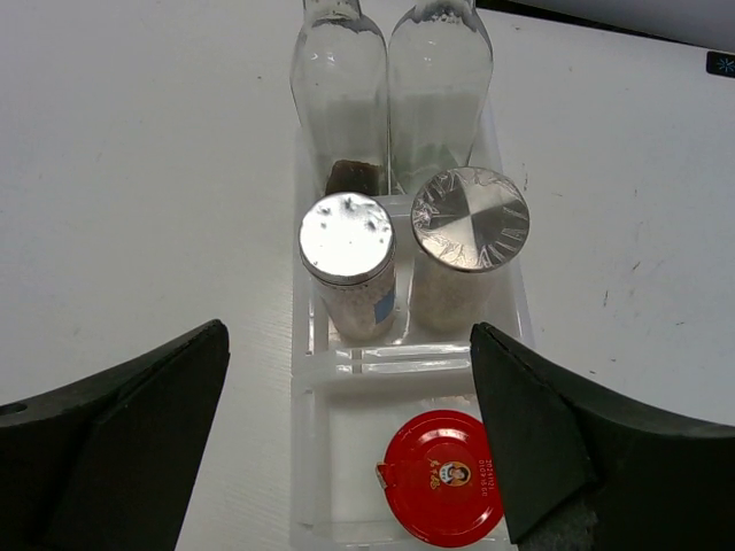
Operator: point (x=264, y=296) vs point (x=152, y=395), which is further away
Tell me briefly.
Robot: I think point (x=264, y=296).
Operator: point (x=241, y=354) vs point (x=78, y=64), which is further away
Tell me briefly.
Robot: I think point (x=78, y=64).
Operator: point (x=252, y=133) vs point (x=326, y=71), which is further away
Tell me briefly.
Robot: I think point (x=252, y=133).
Operator: Would you say point (x=201, y=93) sits under 28 centimetres away from the camera? (Y/N)
Robot: N
Operator: How far is point (x=201, y=93) from point (x=241, y=354), in centimetres? Tell me briefly.
Robot: Roughly 31.0 centimetres.
Operator: How far from point (x=152, y=395) is point (x=326, y=71), in centimetres? Tell me briefly.
Robot: Around 22.0 centimetres, point to point.
